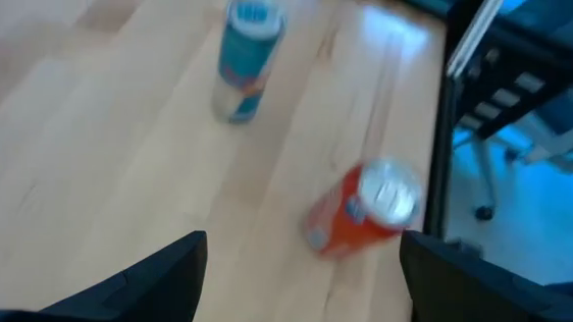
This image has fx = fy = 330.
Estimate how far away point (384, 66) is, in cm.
47.7
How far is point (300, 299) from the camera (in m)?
0.324
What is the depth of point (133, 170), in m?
0.334
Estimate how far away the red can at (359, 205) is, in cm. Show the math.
True size ≈ 5.6 cm
Edge pixels: (338, 183), (389, 237)
Size in pixels = √((389 − 338)² + (237 − 183)²) = 74 px
Distance = focal length × true size ÷ size in pixels = 330 × 5.6 ÷ 74 = 25.0 cm
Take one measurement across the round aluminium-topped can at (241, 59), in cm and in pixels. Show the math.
True size ≈ 4.6 cm
Edge pixels: (220, 56), (270, 65)
Size in pixels = √((270 − 220)² + (65 − 56)²) = 51 px
